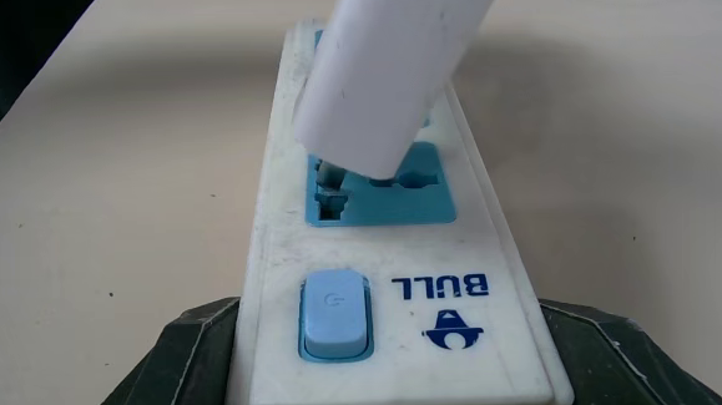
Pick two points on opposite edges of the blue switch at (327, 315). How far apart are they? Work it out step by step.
Actual span: about 1.1 cm
Endpoints: (302, 315), (368, 315)
Span in the image = 368 - 302 = 66 px
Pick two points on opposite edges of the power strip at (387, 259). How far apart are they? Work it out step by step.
Actual span: about 5.7 cm
Endpoints: (238, 318), (502, 215)
Span in the image = sqrt((502 - 238)^2 + (318 - 215)^2) = 283 px
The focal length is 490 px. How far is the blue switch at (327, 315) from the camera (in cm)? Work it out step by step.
Depth = focal length * actual span / span in the image = 490 * 1.1 / 66 = 8.2 cm
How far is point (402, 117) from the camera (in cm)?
8.8
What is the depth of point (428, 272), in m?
0.092
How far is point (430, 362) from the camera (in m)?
0.078
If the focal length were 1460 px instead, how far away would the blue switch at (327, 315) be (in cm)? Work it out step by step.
Depth = focal length * actual span / span in the image = 1460 * 1.1 / 66 = 24.3 cm
